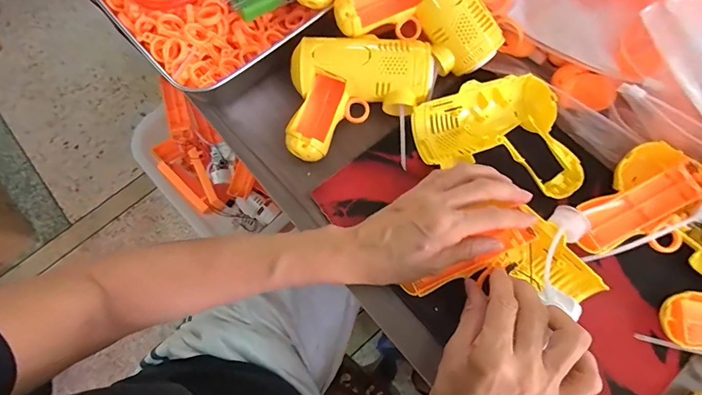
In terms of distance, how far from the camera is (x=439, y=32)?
0.368 meters

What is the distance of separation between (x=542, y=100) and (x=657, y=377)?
25.7 cm

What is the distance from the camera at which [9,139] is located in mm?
1158

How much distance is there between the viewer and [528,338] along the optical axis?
25.6 cm

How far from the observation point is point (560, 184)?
35.9cm

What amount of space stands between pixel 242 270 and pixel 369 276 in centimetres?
9.9

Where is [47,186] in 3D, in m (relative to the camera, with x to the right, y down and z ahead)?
(-0.883, -0.031, 1.126)

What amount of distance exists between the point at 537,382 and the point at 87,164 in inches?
49.44

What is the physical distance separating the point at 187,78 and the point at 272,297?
25.1 cm

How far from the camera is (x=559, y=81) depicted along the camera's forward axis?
0.377 meters

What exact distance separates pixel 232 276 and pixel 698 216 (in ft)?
1.268

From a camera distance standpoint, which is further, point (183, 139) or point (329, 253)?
point (183, 139)

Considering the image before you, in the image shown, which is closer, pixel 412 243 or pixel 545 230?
pixel 412 243

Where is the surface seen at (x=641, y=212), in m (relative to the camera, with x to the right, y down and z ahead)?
(0.254, 0.013, 0.337)

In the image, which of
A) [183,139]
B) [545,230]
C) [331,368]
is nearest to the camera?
[545,230]

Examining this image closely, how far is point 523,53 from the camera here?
412 mm

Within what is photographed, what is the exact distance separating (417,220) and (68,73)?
55.47 inches

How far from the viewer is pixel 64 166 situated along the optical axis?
112.5cm

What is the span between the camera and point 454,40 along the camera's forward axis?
14.36 inches

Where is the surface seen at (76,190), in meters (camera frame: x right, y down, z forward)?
(-0.781, -0.021, 1.101)

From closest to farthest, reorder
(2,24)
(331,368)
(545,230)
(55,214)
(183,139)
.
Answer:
(545,230) → (331,368) → (183,139) → (55,214) → (2,24)

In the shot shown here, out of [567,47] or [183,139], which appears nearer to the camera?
[567,47]

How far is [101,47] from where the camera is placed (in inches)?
49.07
